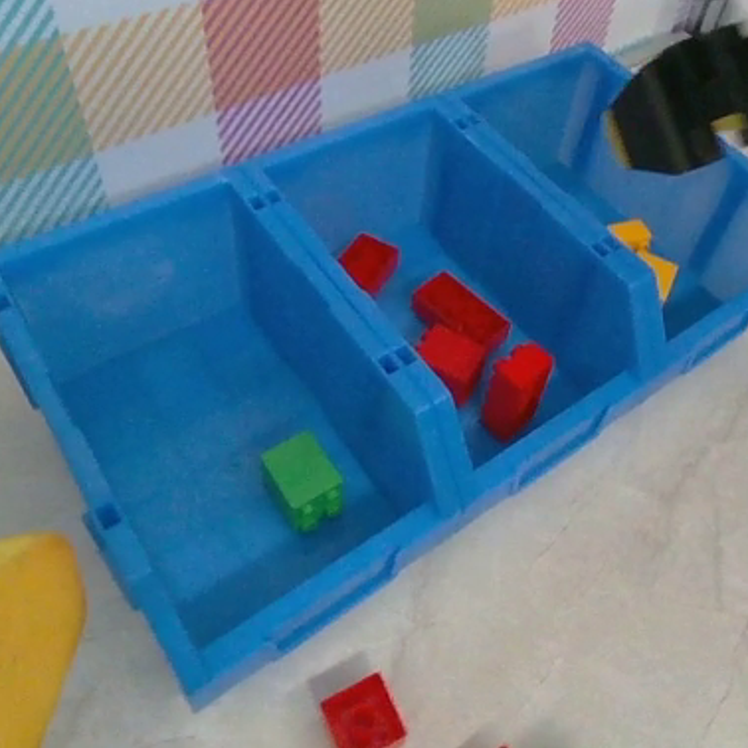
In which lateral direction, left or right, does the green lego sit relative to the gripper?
Left
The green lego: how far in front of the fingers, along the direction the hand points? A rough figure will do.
About 11in
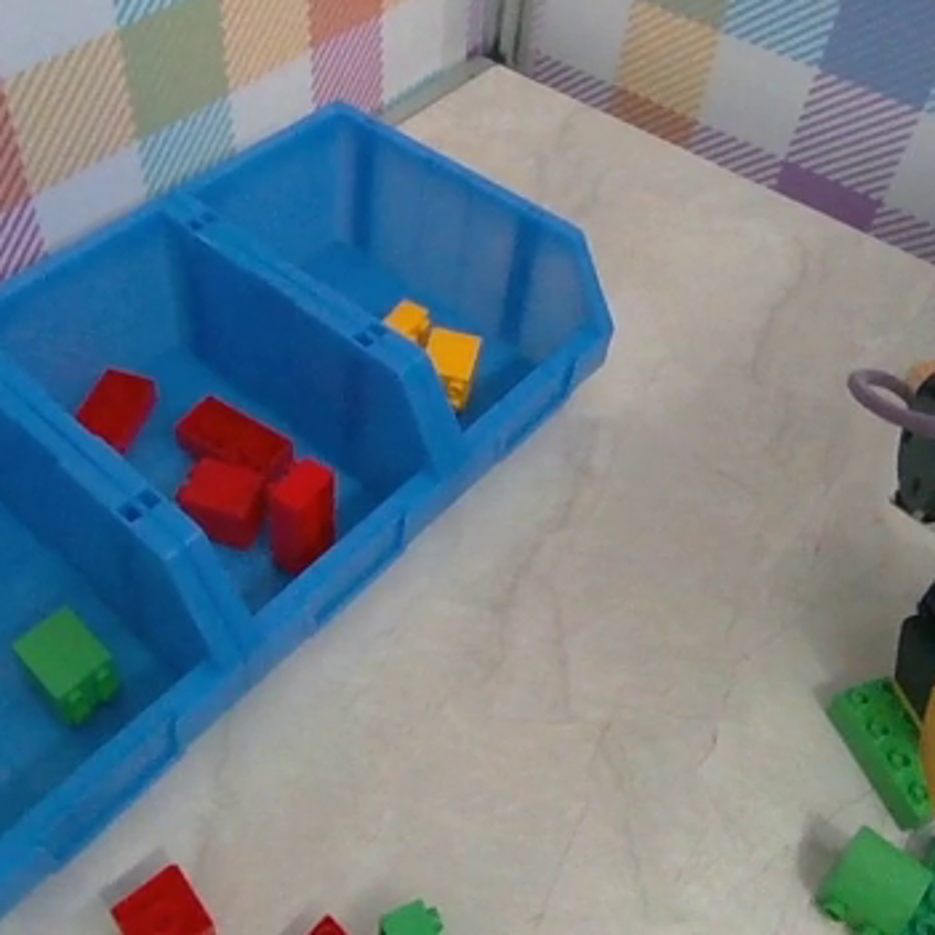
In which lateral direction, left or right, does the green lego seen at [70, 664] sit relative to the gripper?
Left
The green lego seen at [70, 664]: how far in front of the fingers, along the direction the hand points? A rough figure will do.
About 12in
